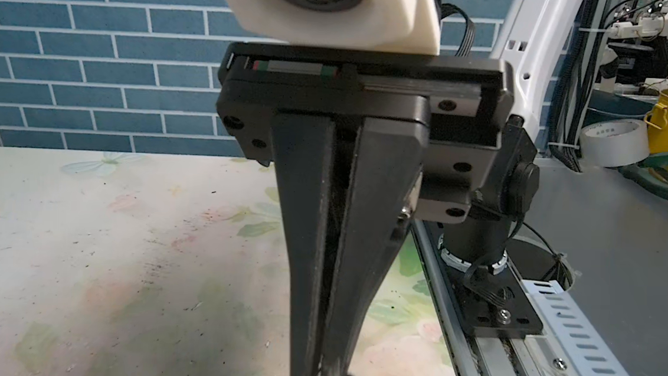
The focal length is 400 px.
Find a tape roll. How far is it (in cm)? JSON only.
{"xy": [615, 141], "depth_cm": 64.4}
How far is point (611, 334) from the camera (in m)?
0.354
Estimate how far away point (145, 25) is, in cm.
63.6
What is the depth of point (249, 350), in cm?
32.5
